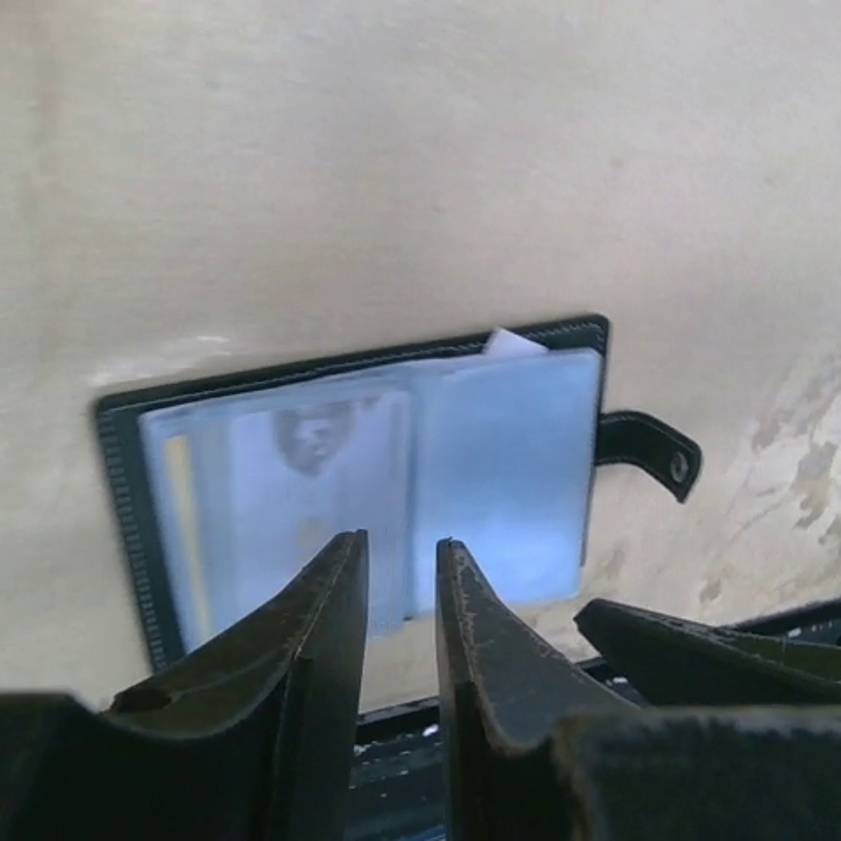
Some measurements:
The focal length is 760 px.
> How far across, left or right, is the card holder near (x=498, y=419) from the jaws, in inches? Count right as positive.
1.0
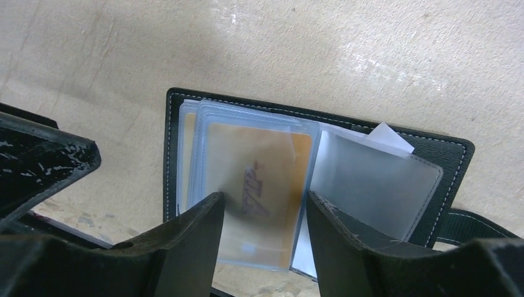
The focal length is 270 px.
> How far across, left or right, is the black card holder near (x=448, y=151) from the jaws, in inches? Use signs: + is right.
3.6
